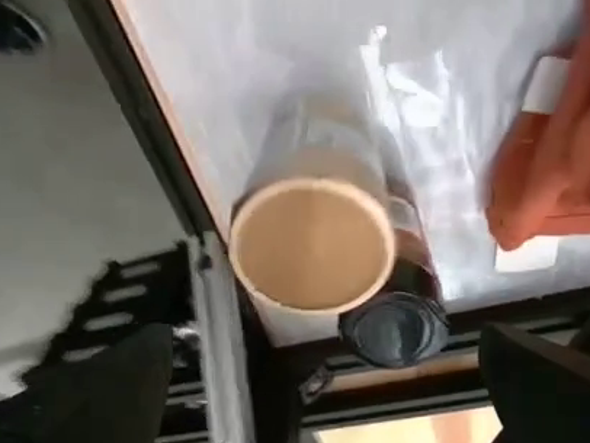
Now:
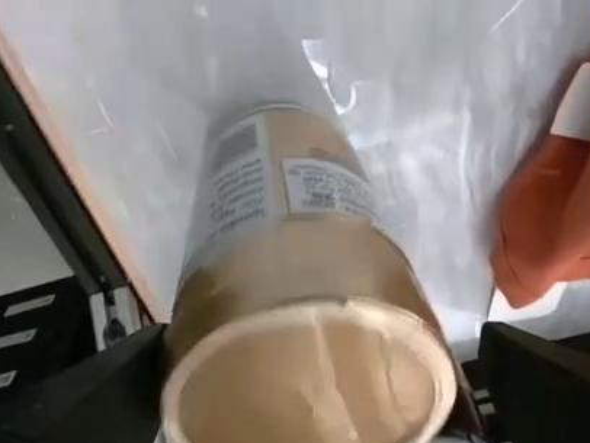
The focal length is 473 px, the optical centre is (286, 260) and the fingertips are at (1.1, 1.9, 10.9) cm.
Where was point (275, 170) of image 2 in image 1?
[302, 124]
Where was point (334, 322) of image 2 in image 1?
[315, 188]
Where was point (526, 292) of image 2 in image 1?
[513, 237]
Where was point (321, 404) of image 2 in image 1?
[317, 247]
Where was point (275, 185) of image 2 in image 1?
[300, 130]
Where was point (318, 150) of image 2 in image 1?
[340, 119]
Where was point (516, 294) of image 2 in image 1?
[504, 239]
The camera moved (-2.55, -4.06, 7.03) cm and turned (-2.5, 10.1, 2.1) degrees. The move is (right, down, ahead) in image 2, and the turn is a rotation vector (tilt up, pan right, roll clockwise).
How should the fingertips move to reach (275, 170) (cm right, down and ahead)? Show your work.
In image 1: (302, 124)
Lens distortion: small
Corrected for the turn = (302, 124) rotated by (2.5, -10.1, -2.1) degrees = (212, 101)
Disparity in y = 101 - 170 = -69 px
Pixels from centre = 101 - 260 = -159 px
Depth = (focal length * move down - pixels from centre * move ahead) / disparity = (473 * (-4.06) - (-159) * 7.03) / (-69) = (-1920.38 - (-1117.77)) / (-69) = -802.61 / (-69) = 11.6 cm
Right of the camera = (x - centre x) * depth / focal length = (275 - 286) * 11.6 / 473 = -0.3 cm
Down from the camera = (y - centre y) * depth / focal length = (170 - 260) * 11.6 / 473 = -2.2 cm
From the fingertips = (right, down, depth) - fingertips = (-0.3, -2.2, 11.6) - (1.1, 1.9, 10.9) = (-1.4, -4.1, 0.7) cm
Would the fingertips close on that exact spot? no
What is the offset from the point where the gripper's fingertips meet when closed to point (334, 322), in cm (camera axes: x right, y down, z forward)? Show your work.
In image 1: (315, 188)
Lens distortion: small
Corrected for the turn = (315, 188) rotated by (2.5, -10.1, -2.1) degrees = (228, 167)
Disparity in y = 167 - 322 = -155 px
Pixels from centre = 167 - 260 = -93 px
Depth = (focal length * move down - pixels from centre * move ahead) / disparity = (473 * (-4.06) - (-93) * 7.03) / (-155) = (-1920.38 - (-653.79)) / (-155) = -1266.59 / (-155) = 8.2 cm
Right of the camera = (x - centre x) * depth / focal length = (334 - 286) * 8.2 / 473 = 0.8 cm
Down from the camera = (y - centre y) * depth / focal length = (322 - 260) * 8.2 / 473 = 1.1 cm
From the fingertips = (right, down, depth) - fingertips = (0.8, 1.1, 8.2) - (1.1, 1.9, 10.9) = (-0.3, -0.8, -2.7) cm
Would the fingertips close on that exact spot? maybe
